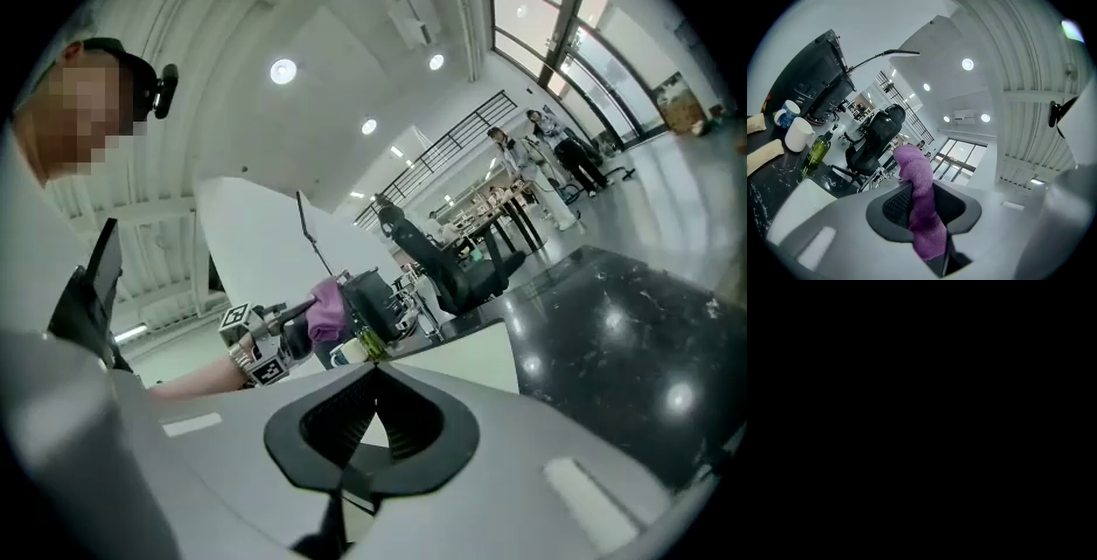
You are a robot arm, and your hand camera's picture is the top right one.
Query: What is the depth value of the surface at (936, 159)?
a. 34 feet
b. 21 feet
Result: b
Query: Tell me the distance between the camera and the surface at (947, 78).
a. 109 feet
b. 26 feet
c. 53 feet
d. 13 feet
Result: d
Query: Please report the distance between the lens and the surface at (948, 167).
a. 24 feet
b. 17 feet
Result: b
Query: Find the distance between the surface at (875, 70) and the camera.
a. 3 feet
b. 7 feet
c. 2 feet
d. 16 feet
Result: b
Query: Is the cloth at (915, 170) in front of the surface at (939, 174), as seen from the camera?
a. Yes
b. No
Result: a
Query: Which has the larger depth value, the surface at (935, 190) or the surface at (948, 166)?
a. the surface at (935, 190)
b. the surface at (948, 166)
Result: b
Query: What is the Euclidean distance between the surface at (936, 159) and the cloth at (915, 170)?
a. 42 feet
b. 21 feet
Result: b
